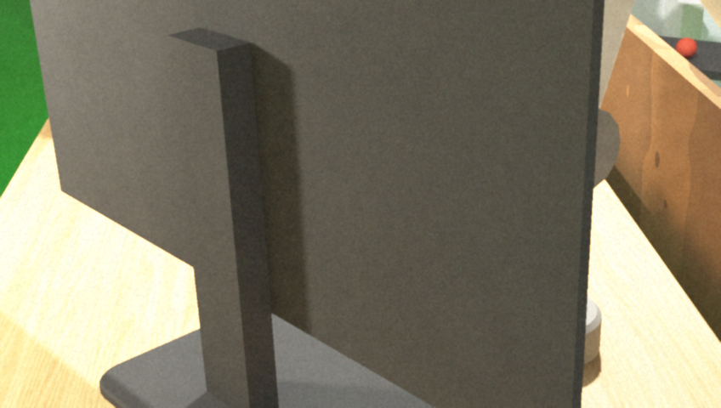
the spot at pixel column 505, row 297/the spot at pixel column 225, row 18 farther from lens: spot at pixel column 225, row 18
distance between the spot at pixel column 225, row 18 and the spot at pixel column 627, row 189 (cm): 64
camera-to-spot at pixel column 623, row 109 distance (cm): 118
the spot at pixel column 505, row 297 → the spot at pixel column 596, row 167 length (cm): 24
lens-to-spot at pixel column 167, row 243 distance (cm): 83
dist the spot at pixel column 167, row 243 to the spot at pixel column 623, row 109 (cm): 58
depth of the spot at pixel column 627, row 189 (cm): 118
